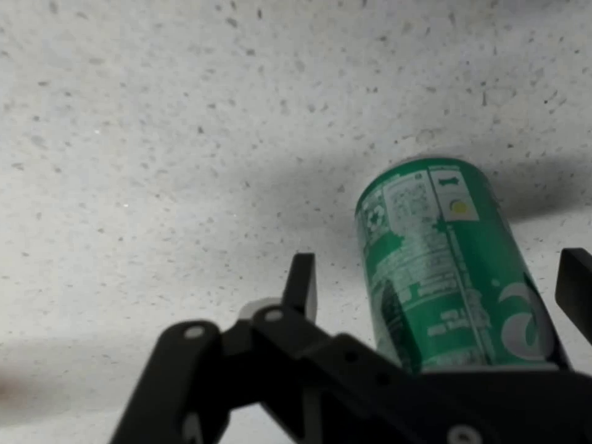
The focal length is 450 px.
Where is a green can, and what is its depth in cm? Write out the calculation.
Position in the image: (446, 266)
Edge pixels: (366, 283), (521, 257)
Apparent span = √((521 − 366)² + (283 − 257)²) = 157 px
Physical span ≈ 5.3 cm
Distance = focal length × physical span ÷ apparent span = 450 × 5.3 ÷ 157 = 15.2 cm
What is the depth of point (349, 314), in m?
0.26
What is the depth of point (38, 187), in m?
0.16
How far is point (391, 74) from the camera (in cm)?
14.7
